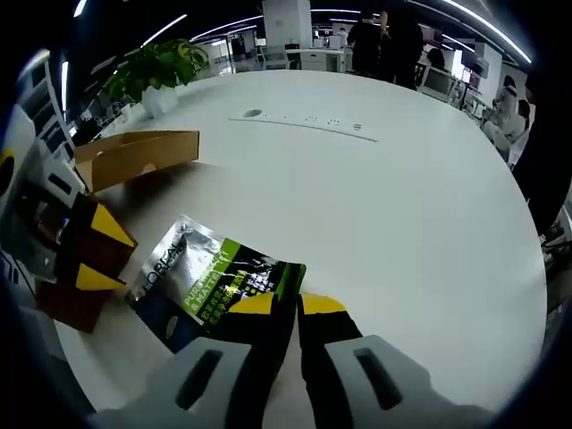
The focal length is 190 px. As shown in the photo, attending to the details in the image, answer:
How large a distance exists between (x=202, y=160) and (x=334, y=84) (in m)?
0.500

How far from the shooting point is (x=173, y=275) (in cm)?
14.5

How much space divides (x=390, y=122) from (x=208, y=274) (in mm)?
392

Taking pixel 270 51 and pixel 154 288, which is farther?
pixel 270 51

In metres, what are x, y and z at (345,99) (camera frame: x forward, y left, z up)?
(0.389, -0.145, 0.276)

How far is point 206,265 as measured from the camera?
152 millimetres

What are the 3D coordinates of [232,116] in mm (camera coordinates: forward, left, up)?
(359, 116, 205)

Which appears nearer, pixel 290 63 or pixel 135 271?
pixel 135 271

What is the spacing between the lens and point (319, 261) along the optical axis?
0.490ft

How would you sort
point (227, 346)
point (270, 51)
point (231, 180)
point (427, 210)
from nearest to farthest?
point (227, 346) < point (427, 210) < point (231, 180) < point (270, 51)

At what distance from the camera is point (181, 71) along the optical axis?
1.355ft

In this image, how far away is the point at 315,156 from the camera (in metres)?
0.238

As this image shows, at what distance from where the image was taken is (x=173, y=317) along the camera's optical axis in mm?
119

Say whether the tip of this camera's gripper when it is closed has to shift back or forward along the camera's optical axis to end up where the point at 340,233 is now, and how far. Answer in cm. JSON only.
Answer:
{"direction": "forward", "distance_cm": 3.6}

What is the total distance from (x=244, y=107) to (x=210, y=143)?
16.6 centimetres

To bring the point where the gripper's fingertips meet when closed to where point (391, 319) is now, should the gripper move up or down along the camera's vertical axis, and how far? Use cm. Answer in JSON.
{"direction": "down", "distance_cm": 2.8}

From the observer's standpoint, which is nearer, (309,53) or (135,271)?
(135,271)

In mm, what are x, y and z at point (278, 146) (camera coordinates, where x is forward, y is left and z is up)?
(261, 12, 95)

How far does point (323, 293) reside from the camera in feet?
0.432

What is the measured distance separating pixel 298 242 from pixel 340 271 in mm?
44

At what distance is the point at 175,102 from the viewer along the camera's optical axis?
0.537 m

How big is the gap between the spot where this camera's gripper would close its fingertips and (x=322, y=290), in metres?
0.018

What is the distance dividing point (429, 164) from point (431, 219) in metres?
0.114

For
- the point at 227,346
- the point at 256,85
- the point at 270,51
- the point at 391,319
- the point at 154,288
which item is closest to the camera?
the point at 227,346

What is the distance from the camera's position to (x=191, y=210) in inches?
7.72

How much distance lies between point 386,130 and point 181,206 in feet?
1.144

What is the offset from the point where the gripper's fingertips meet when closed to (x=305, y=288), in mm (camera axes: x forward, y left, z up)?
(8, -3, -4)
